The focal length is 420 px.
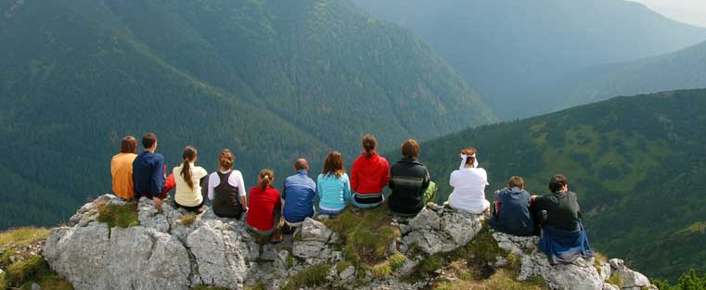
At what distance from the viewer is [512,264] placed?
570 inches

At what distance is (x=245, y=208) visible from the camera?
17.1m

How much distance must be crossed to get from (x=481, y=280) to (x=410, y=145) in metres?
5.35

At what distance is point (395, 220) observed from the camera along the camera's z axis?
16372 millimetres

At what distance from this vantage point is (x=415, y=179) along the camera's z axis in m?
15.8

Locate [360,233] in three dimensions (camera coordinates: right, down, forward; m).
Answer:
(0.28, 3.29, 15.36)

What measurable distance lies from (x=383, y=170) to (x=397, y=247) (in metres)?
3.06

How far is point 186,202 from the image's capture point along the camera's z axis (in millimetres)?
17313

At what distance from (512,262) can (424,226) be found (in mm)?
3416

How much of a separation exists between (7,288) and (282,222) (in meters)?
11.2

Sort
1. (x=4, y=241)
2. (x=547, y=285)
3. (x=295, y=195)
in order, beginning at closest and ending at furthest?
(x=547, y=285) → (x=295, y=195) → (x=4, y=241)

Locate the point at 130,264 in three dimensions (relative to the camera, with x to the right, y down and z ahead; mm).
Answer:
(-8396, 4526, 15869)

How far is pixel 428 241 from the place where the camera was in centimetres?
1570

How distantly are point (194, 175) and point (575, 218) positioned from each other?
14470 mm

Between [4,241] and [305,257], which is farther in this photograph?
[4,241]

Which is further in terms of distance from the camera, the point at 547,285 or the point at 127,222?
the point at 127,222

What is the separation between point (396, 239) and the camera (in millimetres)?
15539

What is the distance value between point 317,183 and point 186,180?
17.3 ft

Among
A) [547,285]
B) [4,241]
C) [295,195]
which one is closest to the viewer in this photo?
[547,285]

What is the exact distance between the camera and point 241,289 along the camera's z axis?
14566 millimetres

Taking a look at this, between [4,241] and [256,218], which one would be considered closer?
[256,218]

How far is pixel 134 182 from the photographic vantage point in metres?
17.6

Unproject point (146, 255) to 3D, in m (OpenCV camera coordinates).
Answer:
(-7.74, 4.14, 15.72)
